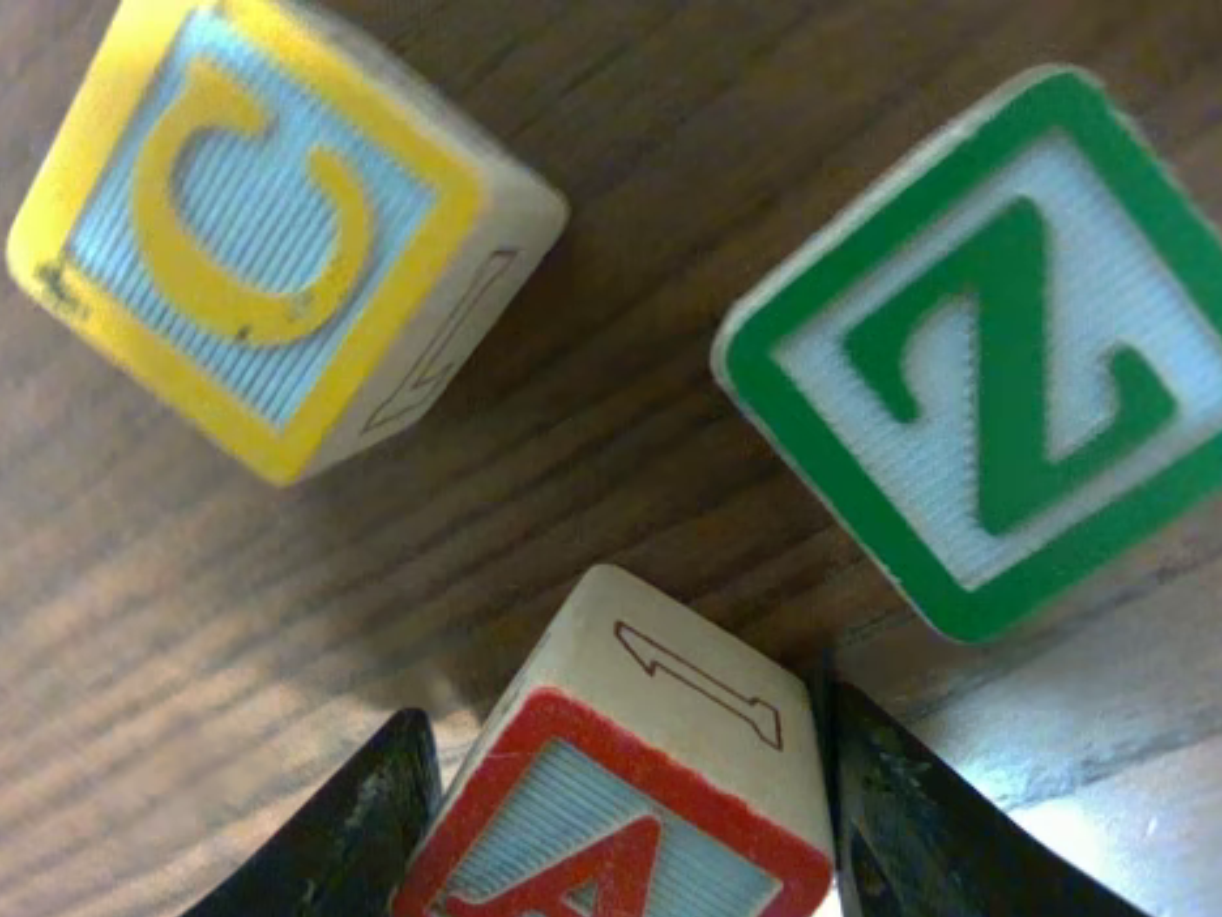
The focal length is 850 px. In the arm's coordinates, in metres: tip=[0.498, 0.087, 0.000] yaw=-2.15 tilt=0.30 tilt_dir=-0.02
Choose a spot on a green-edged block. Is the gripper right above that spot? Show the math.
Green-edged block: at (1017, 367)
Going straight down, the gripper lands at: (603, 777)
Offset right in the picture ≈ 0.032 m
Offset up in the picture ≈ 0.048 m
Picture right, in the arm's axes = (cos(yaw), sin(yaw)) = (cos(-2.15), sin(-2.15)) = (-0.547, -0.837)
Picture up, in the arm's axes = (-sin(yaw), cos(yaw)) = (0.837, -0.547)
Move = offset right × picture right + offset up × picture up = 0.032 × (-0.547, -0.837) + 0.048 × (0.837, -0.547) = (0.023, -0.053) m
Target = tip + move = (0.498, 0.087) + (0.023, -0.053) = (0.521, 0.034) m
Length of the move = √(0.023² + (-0.053)²) = 0.058 m
Lined up (within 0.02 m)? 0.058 ≥ 0.02, so no
